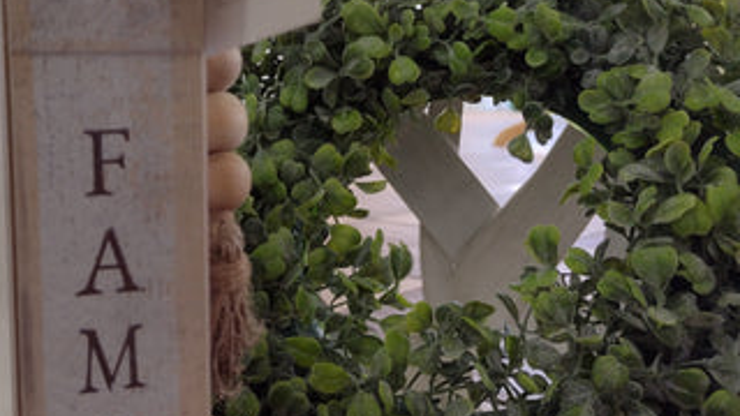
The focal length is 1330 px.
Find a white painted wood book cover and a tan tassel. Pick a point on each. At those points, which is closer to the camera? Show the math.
White painted wood book cover: pixel (107, 287), depth ≈ 30.8 cm
Tan tassel: pixel (230, 303), depth ≈ 34.7 cm
Depths: 30.8 < 34.7
Answer: white painted wood book cover
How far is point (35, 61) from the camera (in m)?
0.299
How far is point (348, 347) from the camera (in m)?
0.449
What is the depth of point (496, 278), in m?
0.535
